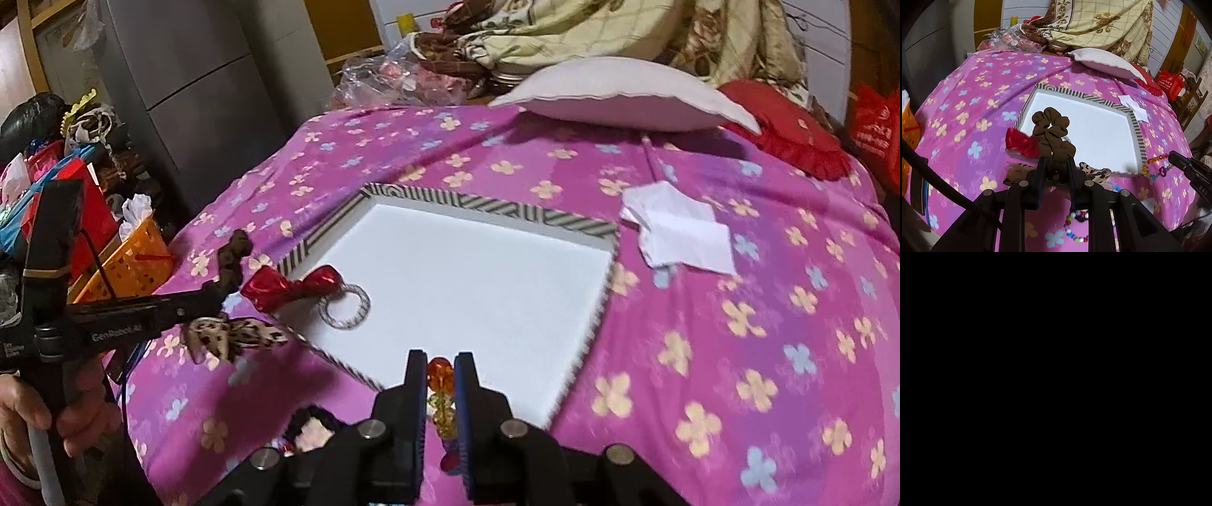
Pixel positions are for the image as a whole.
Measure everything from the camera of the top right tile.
<question>how far away is the point at (x=1058, y=27) from the camera in this shot
Give it in centimetres. Round it. Leave out the unit.</question>
<answer>66</answer>
<question>Please estimate how far the striped tray near (x=1076, y=94) lies from the point at (x=1028, y=143). Give it in centimetres. Round it. Leave out the unit.</question>
<answer>22</answer>
<question>How far off is the striped tray near (x=1076, y=94) from whoever took this picture (centimetres)? Round it. Leave out the unit.</question>
<answer>35</answer>
<question>Looking at this photo, is the brown scrunchie near (x=1051, y=128) or the point at (x=1008, y=212) farther from where the picture was taken?</question>
<answer>brown scrunchie near (x=1051, y=128)</answer>
<question>Out of the point at (x=1026, y=94) and the point at (x=976, y=133), which is closer in?</question>
<answer>point at (x=976, y=133)</answer>
